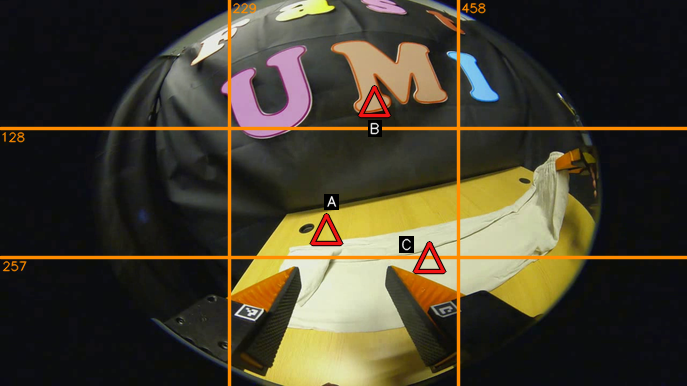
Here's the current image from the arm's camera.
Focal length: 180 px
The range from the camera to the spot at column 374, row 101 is 39.7 cm.
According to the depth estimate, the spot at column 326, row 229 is 50.2 cm from the camera.
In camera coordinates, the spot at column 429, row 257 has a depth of 28.2 cm.
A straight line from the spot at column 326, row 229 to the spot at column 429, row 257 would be 31.1 cm long.
